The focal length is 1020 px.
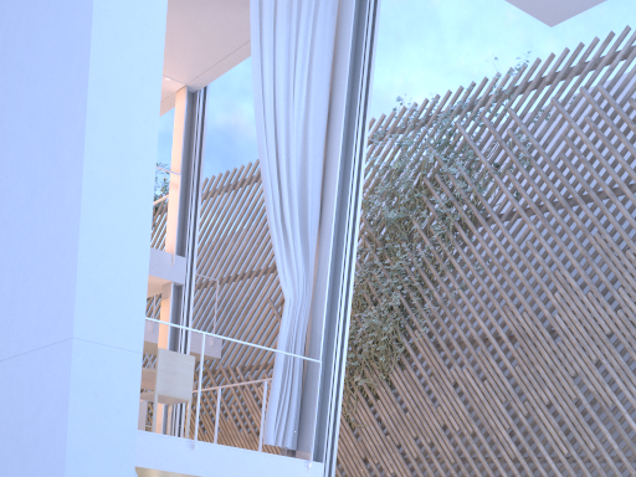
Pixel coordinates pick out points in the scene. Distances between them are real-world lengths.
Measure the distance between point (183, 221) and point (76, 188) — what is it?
14.6ft

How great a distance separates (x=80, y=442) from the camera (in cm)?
278

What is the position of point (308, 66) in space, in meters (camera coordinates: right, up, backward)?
(-0.04, 0.76, -5.94)

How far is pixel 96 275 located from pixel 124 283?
78mm

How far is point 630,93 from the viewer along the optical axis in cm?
687

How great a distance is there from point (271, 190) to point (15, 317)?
2492 millimetres

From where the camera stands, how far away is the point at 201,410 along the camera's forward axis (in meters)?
9.66

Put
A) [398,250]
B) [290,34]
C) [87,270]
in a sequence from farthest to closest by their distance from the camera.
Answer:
[398,250] → [290,34] → [87,270]

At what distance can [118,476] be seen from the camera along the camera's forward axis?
9.25ft

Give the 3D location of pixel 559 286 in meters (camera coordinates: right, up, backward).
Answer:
(1.48, -0.25, -6.75)

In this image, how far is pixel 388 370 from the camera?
776cm

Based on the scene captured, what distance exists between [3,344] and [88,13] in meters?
0.93

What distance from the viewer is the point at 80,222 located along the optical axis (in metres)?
2.92

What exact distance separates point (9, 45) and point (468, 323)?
13.8ft

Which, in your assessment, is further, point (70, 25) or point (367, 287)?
point (367, 287)

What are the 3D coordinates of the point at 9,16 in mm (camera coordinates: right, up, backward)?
(-908, 583, -3701)

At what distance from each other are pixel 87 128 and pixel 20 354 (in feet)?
2.18

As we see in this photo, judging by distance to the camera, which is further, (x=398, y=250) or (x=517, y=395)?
(x=398, y=250)

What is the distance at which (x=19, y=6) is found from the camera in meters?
3.62

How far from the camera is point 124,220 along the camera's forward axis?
2.99m

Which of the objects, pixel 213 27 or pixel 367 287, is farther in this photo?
pixel 367 287

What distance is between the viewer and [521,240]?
23.6 ft

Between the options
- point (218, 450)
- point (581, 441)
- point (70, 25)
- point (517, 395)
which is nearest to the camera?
point (70, 25)
